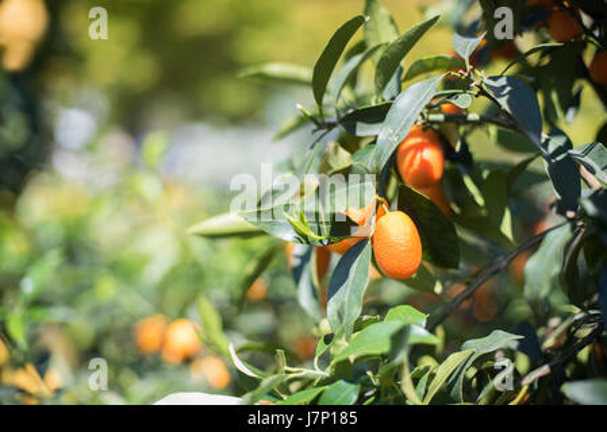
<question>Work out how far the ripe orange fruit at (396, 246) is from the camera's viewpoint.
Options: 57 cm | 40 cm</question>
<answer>40 cm</answer>
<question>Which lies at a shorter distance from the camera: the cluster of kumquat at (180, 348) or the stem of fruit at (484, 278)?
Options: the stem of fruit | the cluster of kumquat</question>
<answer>the stem of fruit</answer>
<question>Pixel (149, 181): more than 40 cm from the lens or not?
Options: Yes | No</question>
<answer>Yes</answer>
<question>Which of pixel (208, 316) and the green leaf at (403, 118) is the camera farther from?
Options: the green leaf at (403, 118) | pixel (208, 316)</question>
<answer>pixel (208, 316)</answer>
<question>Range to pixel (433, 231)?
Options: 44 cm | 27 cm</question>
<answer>44 cm</answer>
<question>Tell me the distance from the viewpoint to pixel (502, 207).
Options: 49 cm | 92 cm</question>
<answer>49 cm</answer>
